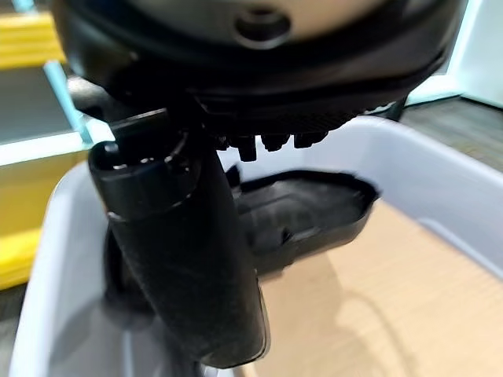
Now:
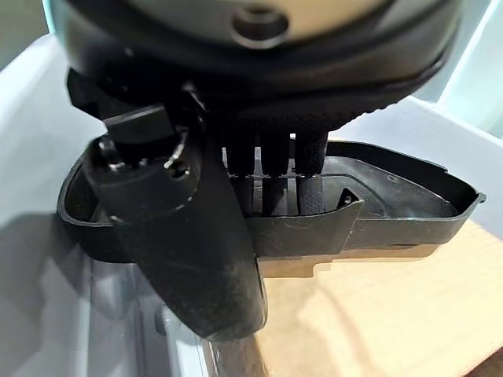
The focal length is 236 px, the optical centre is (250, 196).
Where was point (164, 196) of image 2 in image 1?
on the gripper
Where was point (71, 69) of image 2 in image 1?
on the gripper
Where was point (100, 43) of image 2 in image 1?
on the gripper
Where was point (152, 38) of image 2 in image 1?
on the gripper
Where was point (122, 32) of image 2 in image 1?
on the gripper
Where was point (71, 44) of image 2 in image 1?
on the gripper
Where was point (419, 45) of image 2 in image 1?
on the gripper
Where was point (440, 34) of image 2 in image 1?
on the gripper
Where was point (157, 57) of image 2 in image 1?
on the gripper
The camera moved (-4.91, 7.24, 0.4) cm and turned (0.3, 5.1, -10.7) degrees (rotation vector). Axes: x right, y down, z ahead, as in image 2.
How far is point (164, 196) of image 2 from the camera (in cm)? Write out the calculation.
In image 1: it moves with the camera, so can't triangulate
Depth by eye ≈ 5.6 cm
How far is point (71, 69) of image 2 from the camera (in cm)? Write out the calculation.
In image 1: it moves with the camera, so can't triangulate
Depth by eye ≈ 5.2 cm
